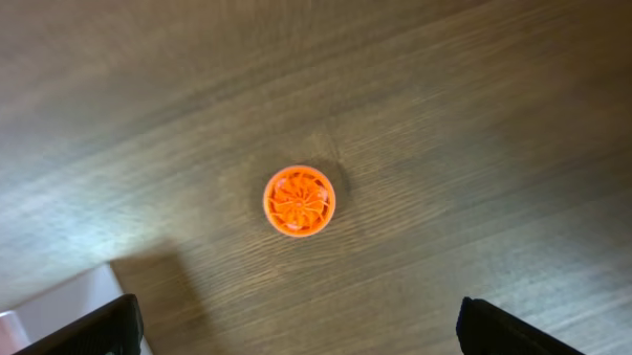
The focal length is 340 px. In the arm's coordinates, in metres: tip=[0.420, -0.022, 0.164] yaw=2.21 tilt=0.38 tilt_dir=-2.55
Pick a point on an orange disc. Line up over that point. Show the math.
Orange disc: at (298, 200)
Going straight down, the gripper lands at: (304, 224)
Gap right in the picture ≈ -0.005 m
Gap up in the picture ≈ 0.017 m
Picture right, in the arm's axes = (cos(yaw), sin(yaw)) = (cos(2.21), sin(2.21)) = (-0.597, 0.803)
Picture up, in the arm's axes = (-sin(yaw), cos(yaw)) = (-0.803, -0.597)
Move = gap right × picture right + gap up × picture up = -0.005 × (-0.597, 0.803) + 0.017 × (-0.803, -0.597) = (-0.011, -0.014) m
Goal = tip + move = (0.420, -0.022) + (-0.011, -0.014) = (0.409, -0.036) m
Length of the move = √((-0.011)² + (-0.014)²) = 0.018 m
Already lined up (within 0.02 m)? 0.018 < 0.02, so yes
